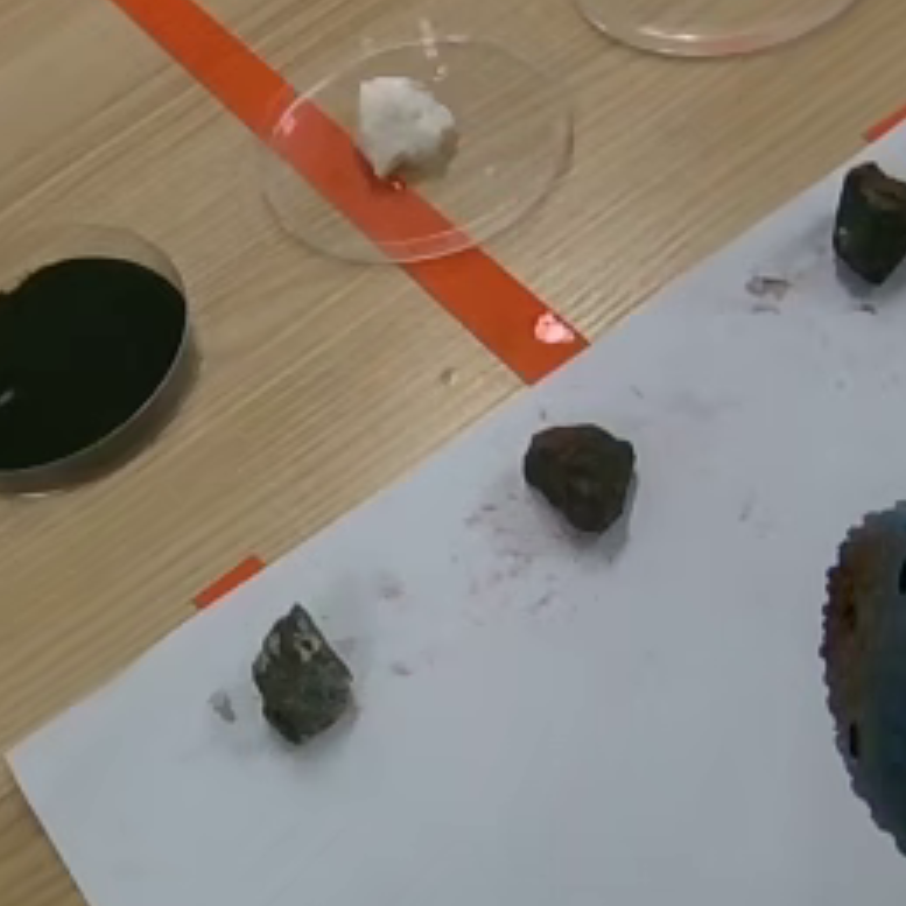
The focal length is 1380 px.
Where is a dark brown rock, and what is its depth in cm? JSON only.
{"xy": [575, 466], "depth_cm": 31.8}
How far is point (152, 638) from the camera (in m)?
0.344
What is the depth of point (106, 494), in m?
0.372
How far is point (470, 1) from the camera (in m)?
0.436
